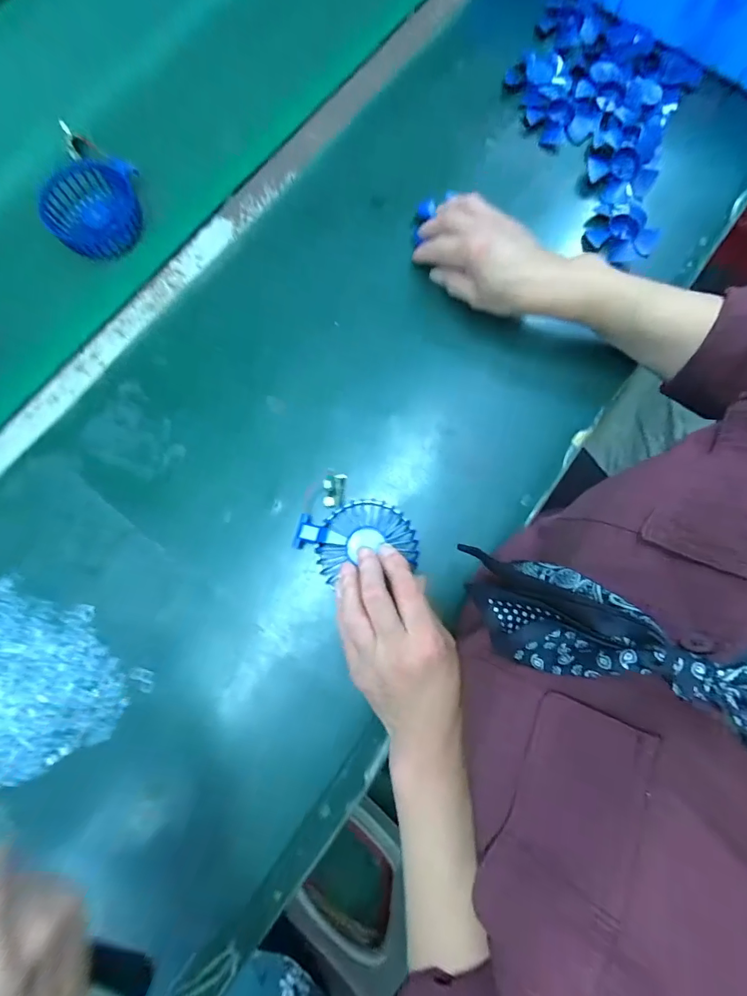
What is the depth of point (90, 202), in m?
0.41
